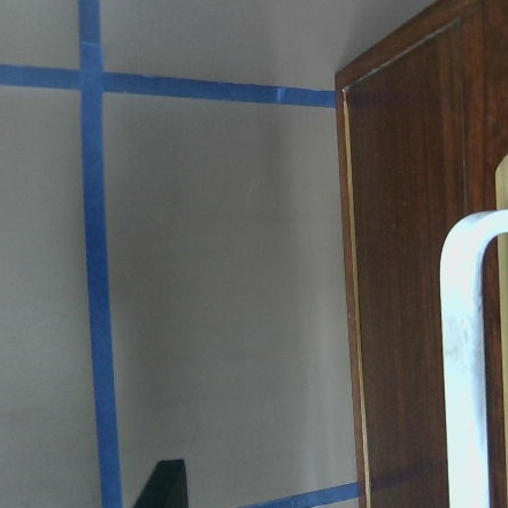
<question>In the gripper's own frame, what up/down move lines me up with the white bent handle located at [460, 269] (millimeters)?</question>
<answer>59 millimeters up.</answer>
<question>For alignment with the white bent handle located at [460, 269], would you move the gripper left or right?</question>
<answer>Right.</answer>
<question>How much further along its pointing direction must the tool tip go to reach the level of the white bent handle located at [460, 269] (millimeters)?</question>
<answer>About 17 millimeters.</answer>
